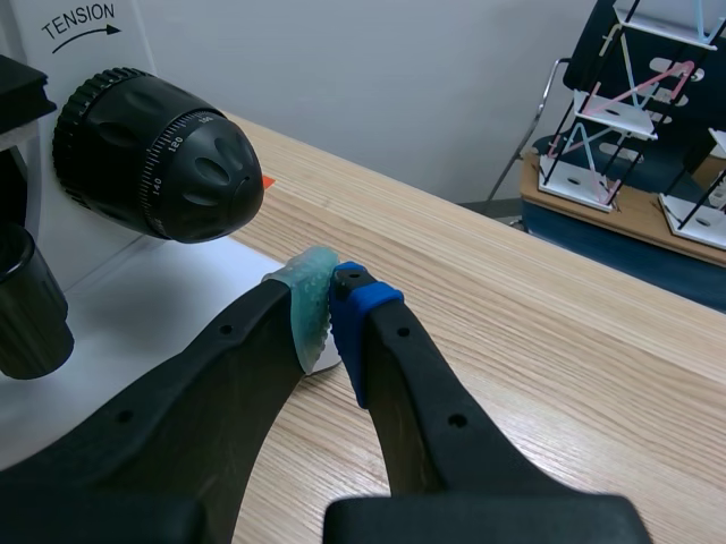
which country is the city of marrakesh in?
marrakesh is in morocco.

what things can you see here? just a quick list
gripper fingers, black dial, white machine, wooden table, chair, small shelf models

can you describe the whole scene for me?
a black two-fingered gripper with rubbery coverings on its tips is held over a light wooden table. on the left is part of a white machine with a black numbered dial. in the background there's a dark chair and some small white tiered structures held up by thin sticks, against a pale wall.

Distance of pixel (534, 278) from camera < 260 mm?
No.

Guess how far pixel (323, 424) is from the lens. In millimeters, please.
232 mm.

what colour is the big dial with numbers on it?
black

